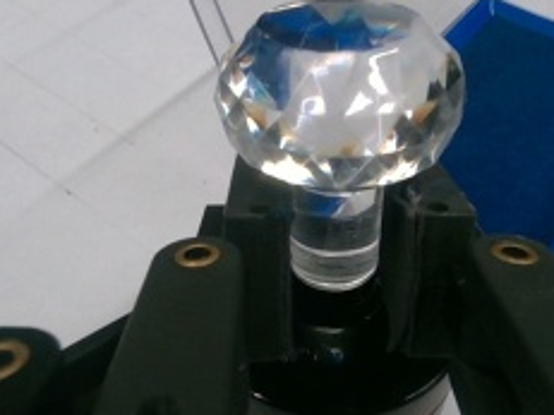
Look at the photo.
Which one is more in the foreground, the spot at pixel 339,370 or the spot at pixel 101,94? -> the spot at pixel 339,370
How much distance separates the camera from the spot at pixel 39,267? -> 17.3 cm
When you look at this picture and think about how far things are from the camera, which would you say is nearer, the spot at pixel 82,322 or the spot at pixel 137,128? -> the spot at pixel 82,322
Give the depth of the spot at pixel 265,399 relative to the camera. -> 9.6 cm
Can you tell how far the spot at pixel 121,116 is from the camera? -> 21.3 cm
Length of the straight line joining the spot at pixel 82,322 and the spot at pixel 339,370? -> 9.4 cm
How far is the spot at pixel 121,116 located from the spot at pixel 265,399? -> 15.0 cm
